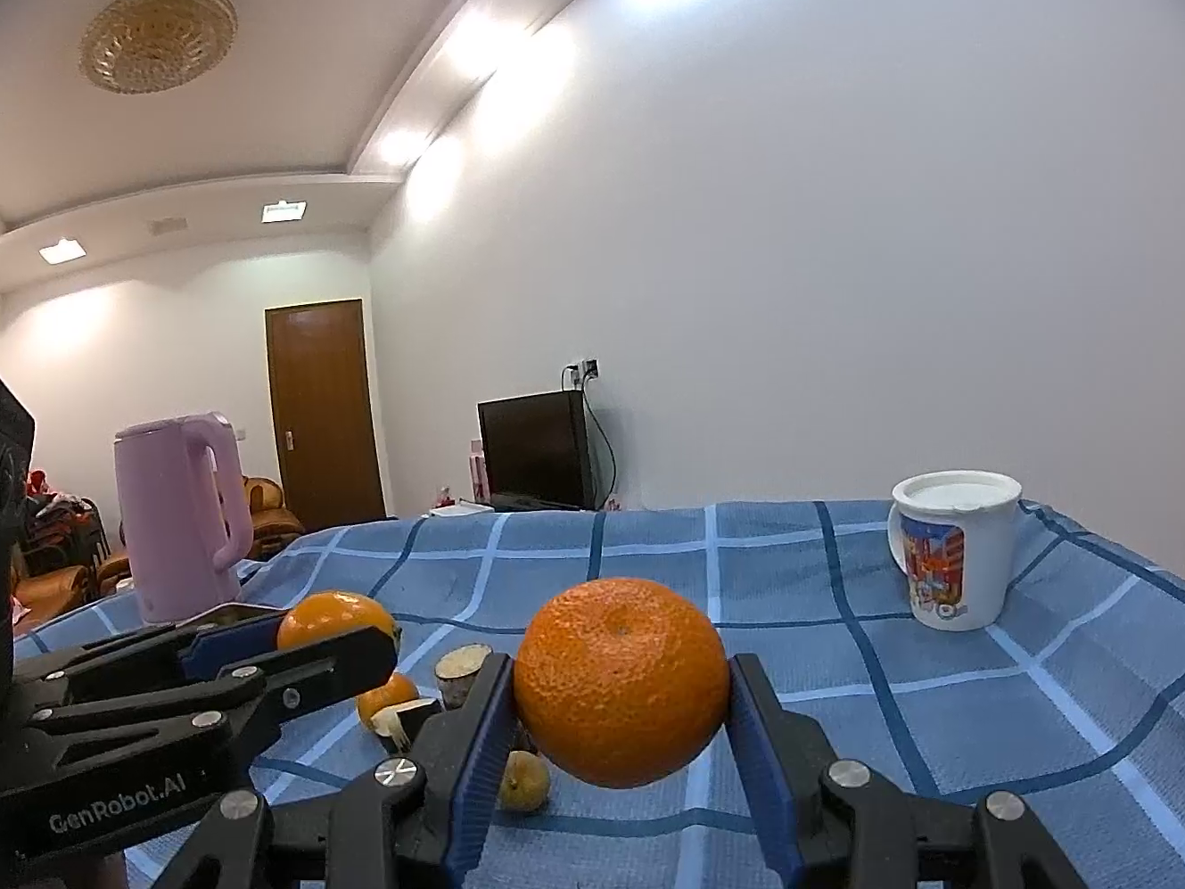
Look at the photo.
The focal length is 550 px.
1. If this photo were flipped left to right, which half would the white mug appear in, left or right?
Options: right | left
left
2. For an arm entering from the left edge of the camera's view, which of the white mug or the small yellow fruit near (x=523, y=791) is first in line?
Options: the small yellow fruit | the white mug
the small yellow fruit
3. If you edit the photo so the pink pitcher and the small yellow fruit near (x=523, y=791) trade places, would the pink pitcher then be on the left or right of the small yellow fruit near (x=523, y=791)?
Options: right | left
right
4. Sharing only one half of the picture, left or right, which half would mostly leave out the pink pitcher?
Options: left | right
right
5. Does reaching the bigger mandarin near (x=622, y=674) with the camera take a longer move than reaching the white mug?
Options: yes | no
no
